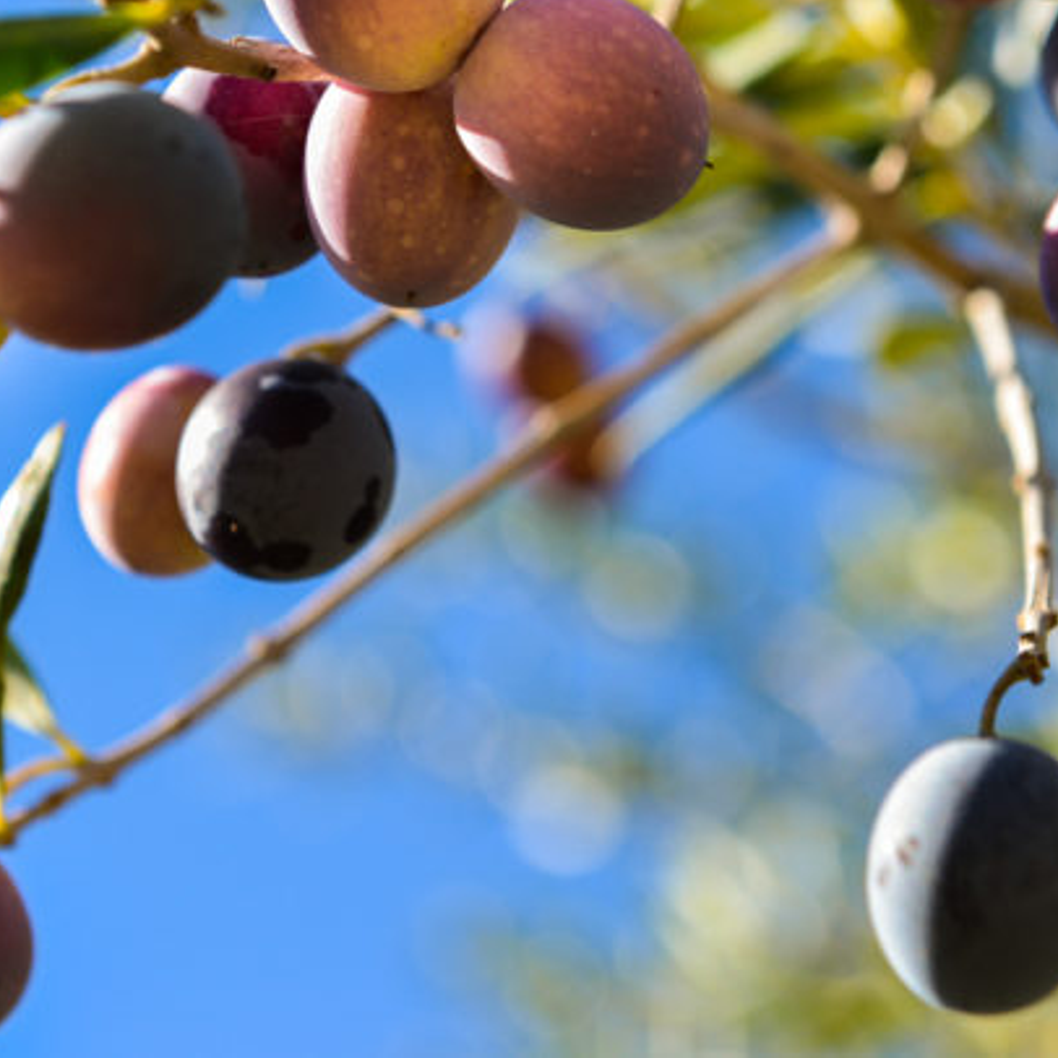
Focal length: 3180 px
How wide does the hand have to open to take the olive tree branch @ (439, 517)?
Answer: Probably around 0.1 inches.
Is the olive tree branch @ (439, 517) or is the olive with dark spot @ (988, 874) the farther one from the camera?
Answer: The olive tree branch is more distant.
